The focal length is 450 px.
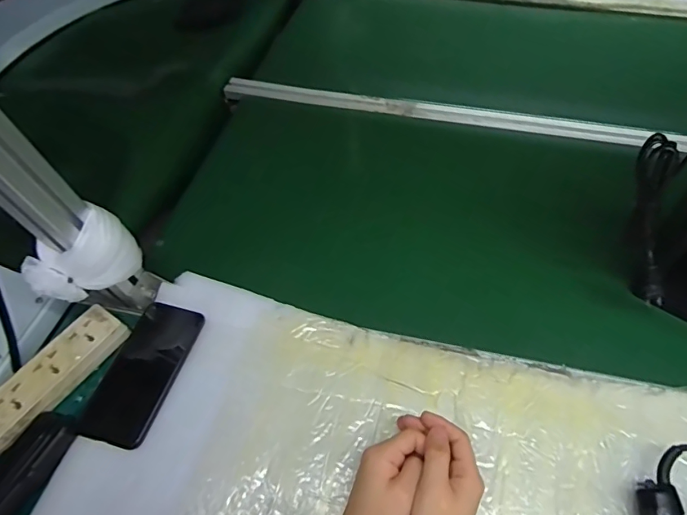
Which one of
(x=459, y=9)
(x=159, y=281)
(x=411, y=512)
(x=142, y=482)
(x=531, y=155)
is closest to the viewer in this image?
(x=411, y=512)

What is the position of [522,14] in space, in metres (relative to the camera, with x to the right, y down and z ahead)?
(0.422, -0.572, 0.986)

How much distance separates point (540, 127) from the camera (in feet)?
2.44

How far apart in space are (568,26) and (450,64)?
285 millimetres

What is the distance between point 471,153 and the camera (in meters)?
0.80

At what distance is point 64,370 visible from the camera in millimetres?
557

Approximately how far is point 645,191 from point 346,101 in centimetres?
54.2

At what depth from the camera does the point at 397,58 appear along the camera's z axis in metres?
1.10

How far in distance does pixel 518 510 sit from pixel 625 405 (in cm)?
16.5

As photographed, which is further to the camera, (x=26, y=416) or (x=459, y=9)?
(x=459, y=9)

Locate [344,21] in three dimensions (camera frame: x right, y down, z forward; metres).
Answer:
(0.004, -0.584, 1.081)

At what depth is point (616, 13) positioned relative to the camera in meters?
0.93

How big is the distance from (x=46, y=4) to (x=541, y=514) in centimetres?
133.2

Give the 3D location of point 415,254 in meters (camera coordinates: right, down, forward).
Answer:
(0.141, -0.006, 0.860)

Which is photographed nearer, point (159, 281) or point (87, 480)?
point (87, 480)

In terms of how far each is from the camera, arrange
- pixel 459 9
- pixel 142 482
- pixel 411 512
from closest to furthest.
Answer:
pixel 411 512 < pixel 142 482 < pixel 459 9

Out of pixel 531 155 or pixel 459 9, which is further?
pixel 459 9

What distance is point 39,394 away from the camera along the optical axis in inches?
21.49

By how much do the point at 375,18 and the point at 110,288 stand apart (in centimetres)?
88.7

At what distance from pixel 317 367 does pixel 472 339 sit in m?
0.37

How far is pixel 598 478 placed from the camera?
1.484ft

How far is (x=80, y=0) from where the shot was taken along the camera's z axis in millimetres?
1084

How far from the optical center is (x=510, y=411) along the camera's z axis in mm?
492
